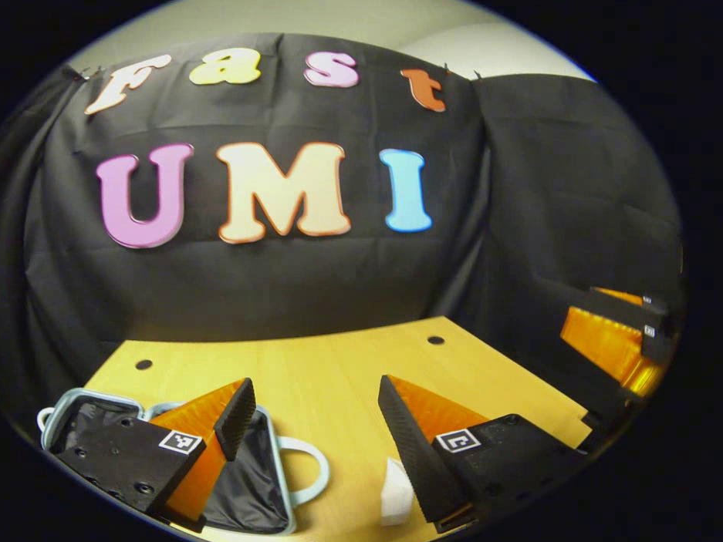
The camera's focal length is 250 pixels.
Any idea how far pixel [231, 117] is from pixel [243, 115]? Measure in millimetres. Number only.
33
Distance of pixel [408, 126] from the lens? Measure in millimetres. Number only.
683
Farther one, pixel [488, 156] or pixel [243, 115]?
pixel [488, 156]
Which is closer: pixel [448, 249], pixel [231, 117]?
pixel [231, 117]
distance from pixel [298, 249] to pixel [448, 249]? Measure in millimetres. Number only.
505
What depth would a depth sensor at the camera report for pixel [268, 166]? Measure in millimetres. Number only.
549
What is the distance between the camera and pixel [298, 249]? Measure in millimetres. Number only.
636
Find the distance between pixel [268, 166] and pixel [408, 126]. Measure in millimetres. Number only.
487
